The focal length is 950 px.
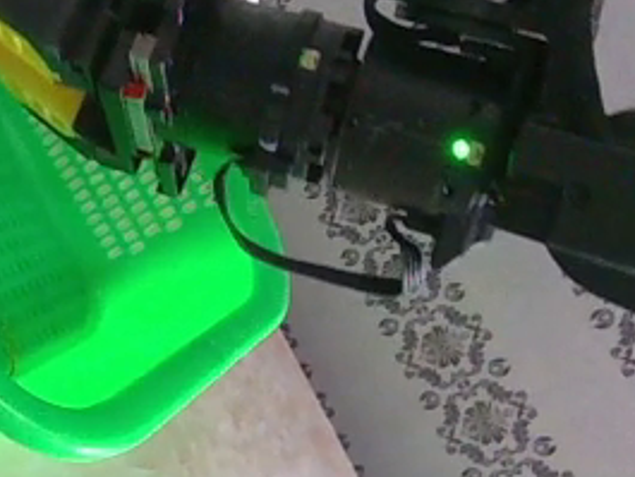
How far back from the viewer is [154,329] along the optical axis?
48.5 cm

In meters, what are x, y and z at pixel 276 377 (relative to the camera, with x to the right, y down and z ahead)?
(-0.028, 0.091, 0.634)

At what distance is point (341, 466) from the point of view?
0.65 m

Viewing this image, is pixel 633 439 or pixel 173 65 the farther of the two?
pixel 633 439

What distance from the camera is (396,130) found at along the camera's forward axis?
30.9 cm

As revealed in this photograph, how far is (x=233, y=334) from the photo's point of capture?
403mm

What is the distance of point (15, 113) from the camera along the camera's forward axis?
0.49 m

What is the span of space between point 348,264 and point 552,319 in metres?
0.15

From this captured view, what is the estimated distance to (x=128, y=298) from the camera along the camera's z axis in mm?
493

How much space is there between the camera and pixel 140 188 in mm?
495

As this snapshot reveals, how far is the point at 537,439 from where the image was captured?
698mm

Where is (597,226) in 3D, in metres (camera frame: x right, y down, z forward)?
(0.077, -0.004, 0.283)

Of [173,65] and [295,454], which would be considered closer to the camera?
[173,65]

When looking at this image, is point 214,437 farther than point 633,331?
No

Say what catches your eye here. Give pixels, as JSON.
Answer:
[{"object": "green basket", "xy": [97, 401]}]

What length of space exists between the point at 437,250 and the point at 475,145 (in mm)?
40

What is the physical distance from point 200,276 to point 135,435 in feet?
0.60

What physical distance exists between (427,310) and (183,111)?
0.43 metres
